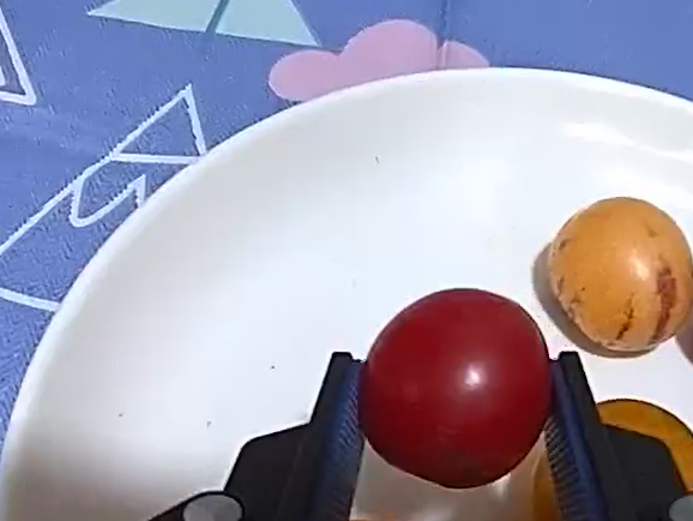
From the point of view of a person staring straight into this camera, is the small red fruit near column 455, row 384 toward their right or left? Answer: Left
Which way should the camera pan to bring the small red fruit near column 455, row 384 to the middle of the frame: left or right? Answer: Right
